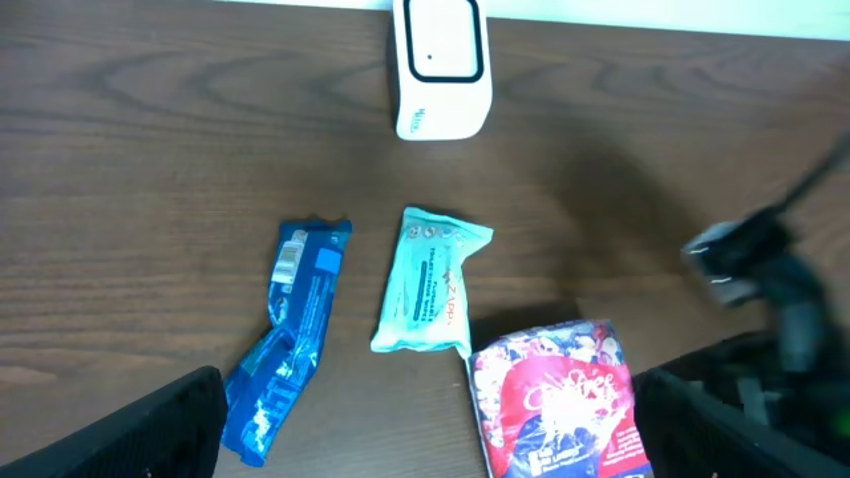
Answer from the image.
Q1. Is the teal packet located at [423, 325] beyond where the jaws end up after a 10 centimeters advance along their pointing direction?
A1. yes

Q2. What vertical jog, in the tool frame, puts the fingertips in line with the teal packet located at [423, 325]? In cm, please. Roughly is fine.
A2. 14 down

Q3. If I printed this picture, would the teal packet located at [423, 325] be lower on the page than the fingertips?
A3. no

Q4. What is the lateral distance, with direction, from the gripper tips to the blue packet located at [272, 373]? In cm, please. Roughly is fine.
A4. 11 left

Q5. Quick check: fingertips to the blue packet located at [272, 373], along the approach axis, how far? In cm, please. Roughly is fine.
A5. 16

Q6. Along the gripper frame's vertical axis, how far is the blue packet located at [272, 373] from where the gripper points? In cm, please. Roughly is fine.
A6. 15 down

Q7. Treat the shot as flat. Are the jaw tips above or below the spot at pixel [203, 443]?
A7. above

